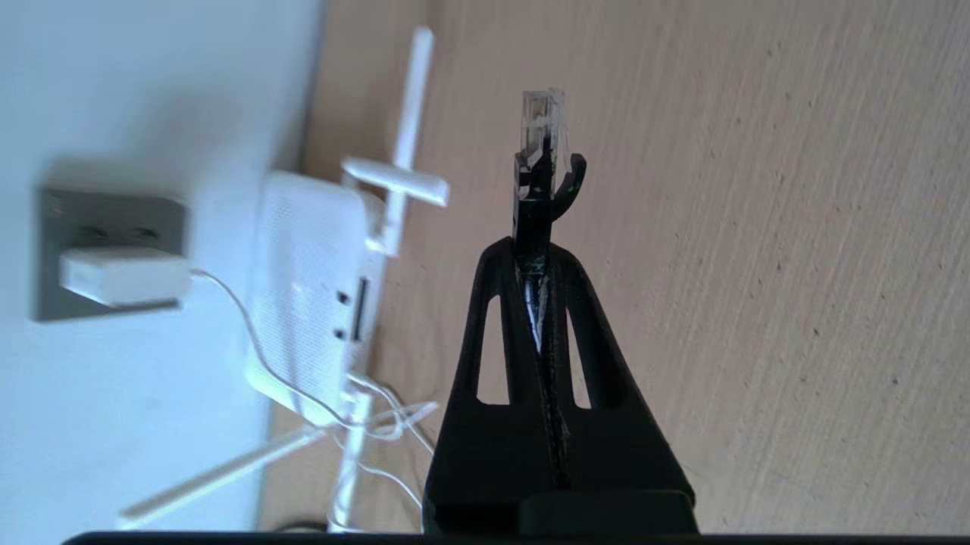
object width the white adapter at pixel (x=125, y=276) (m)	0.039
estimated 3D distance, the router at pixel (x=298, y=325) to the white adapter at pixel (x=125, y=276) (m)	0.129
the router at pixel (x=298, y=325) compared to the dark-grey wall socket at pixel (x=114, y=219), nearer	dark-grey wall socket
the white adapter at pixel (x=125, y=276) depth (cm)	30.6
